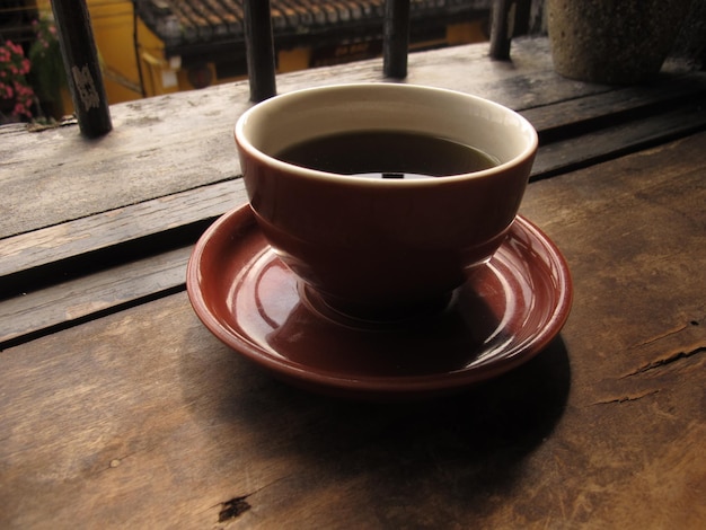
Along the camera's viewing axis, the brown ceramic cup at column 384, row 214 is 30.8 cm out.
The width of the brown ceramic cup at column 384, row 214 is 9.5 cm.
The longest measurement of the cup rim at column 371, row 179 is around 10.6 cm.
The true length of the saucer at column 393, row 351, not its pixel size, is 13.9 cm.
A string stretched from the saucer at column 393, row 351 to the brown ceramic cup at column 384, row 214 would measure 6.0 cm.
